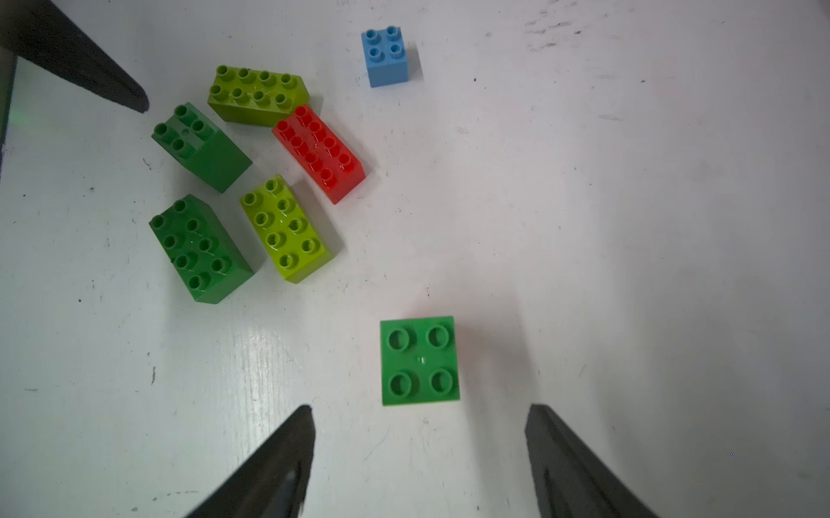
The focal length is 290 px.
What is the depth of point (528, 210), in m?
0.220
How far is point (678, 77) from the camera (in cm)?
25.0
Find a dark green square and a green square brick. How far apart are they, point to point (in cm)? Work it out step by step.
Dark green square: pixel (199, 145), depth ≈ 18.8 cm
Green square brick: pixel (420, 361), depth ≈ 12.1 cm
Gap in the image plane ≈ 17.8 cm
Depth gap = 18.8 - 12.1 = 6.7 cm
Distance = √(gap in the image plane² + depth gap²) = √(17.8² + 6.7²) = 19.0 cm
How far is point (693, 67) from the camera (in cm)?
25.3
